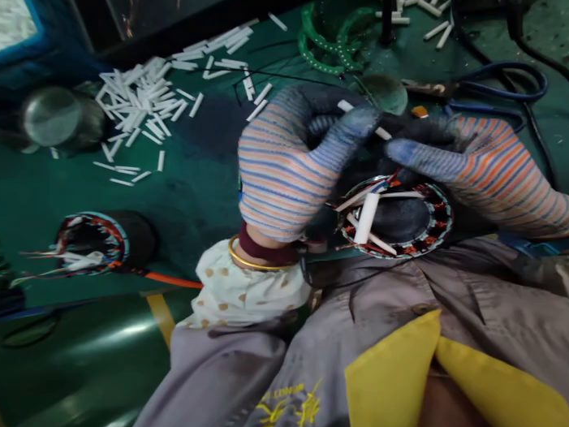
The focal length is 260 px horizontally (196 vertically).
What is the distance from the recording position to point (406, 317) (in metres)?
0.182

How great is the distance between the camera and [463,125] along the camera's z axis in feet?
0.511

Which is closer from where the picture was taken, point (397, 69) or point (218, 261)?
point (218, 261)

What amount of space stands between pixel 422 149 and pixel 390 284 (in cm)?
16.9

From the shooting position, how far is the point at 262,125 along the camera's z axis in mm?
162

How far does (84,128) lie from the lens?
1.483ft

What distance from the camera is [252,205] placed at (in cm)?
18.5

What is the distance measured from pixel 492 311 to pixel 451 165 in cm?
15.5

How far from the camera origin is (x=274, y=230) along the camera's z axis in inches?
7.34

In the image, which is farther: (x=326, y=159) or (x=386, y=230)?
(x=386, y=230)

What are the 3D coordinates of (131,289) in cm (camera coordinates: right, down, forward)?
(-24.8, 17.2, 50.6)

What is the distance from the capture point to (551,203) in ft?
0.464

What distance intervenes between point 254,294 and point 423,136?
8.67 inches

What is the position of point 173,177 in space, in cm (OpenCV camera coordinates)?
(-15.5, -6.8, 43.2)

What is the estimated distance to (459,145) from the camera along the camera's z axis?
0.535 ft

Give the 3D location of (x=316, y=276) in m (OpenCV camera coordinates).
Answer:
(0.063, 0.161, 0.491)

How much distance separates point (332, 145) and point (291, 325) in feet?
0.902

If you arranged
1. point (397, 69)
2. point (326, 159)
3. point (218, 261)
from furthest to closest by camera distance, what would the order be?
point (397, 69) → point (218, 261) → point (326, 159)

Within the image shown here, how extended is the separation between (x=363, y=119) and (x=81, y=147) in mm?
489

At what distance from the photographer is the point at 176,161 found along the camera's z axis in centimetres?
42.6

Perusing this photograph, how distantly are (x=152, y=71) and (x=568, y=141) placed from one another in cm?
51.6

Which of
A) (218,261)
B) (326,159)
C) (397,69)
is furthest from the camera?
(397,69)
